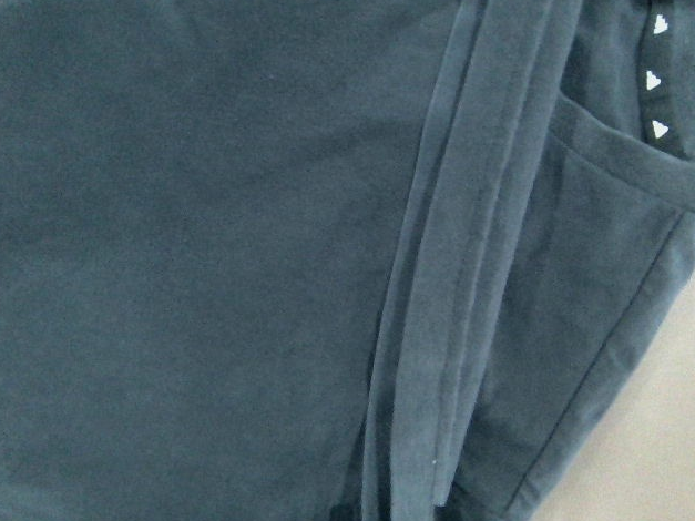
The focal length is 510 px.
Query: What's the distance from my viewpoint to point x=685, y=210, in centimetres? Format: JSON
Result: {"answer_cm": 18.1}
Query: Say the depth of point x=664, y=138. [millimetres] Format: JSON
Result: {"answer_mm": 188}
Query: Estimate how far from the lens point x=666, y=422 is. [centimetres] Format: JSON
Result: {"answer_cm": 18.6}
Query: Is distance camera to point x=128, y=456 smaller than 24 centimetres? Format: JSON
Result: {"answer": true}
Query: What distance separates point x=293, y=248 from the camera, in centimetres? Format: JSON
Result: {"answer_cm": 18.5}
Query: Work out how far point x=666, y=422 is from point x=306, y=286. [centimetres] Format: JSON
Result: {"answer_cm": 14.0}
